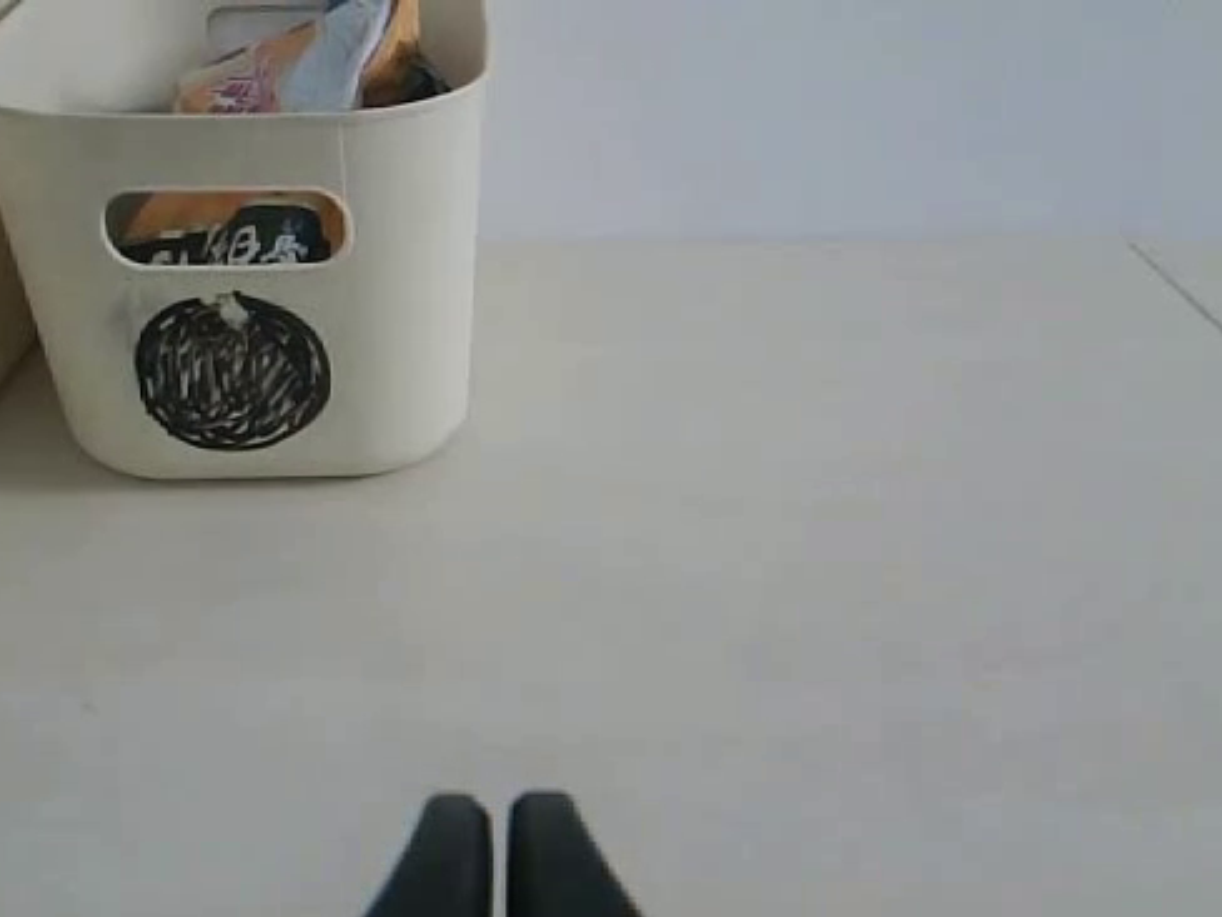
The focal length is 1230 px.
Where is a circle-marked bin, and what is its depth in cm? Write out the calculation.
Position in the image: (301, 369)
Edge pixels: (11, 239), (474, 239)
Span in pixels = 474 - 11 = 463 px
Actual span ~ 15.7 cm
Distance = focal length * actual span / span in pixels = 1230 * 15.7 / 463 = 41.7 cm
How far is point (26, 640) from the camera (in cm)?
40.2
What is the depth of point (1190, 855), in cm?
33.5
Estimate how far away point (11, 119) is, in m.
0.38
